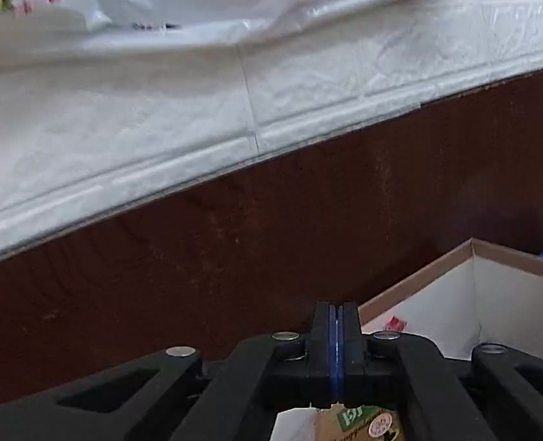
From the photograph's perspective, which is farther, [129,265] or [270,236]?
[270,236]

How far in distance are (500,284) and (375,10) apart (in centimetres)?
24.6

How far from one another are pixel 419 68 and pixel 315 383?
1.181ft

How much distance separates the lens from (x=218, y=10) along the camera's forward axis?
262 mm

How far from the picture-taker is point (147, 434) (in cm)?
7.2

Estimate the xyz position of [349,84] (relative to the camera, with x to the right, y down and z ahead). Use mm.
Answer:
(58, -102, 352)

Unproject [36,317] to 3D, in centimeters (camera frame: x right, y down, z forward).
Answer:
(-12.3, 5.1, 22.8)

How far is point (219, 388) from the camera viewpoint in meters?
0.083

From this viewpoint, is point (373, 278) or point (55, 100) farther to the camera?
point (373, 278)

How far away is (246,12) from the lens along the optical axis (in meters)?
0.267

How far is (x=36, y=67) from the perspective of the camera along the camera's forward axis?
0.231 m

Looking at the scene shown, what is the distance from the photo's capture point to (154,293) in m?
0.262

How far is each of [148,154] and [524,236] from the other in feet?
1.260

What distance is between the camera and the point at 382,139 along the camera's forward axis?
0.334 meters

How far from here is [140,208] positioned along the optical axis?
25.2 cm

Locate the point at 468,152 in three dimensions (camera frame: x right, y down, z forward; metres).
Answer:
(0.168, -0.058, 0.389)

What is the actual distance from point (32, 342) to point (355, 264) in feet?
0.711

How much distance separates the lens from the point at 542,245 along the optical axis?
0.483m

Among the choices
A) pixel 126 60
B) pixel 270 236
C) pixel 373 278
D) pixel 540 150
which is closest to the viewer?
pixel 126 60

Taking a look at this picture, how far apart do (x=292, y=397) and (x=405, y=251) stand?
0.281m

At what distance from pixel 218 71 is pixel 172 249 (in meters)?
0.114

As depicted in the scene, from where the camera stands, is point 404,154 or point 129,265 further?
point 404,154

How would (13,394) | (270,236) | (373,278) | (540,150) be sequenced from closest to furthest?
(13,394)
(270,236)
(373,278)
(540,150)
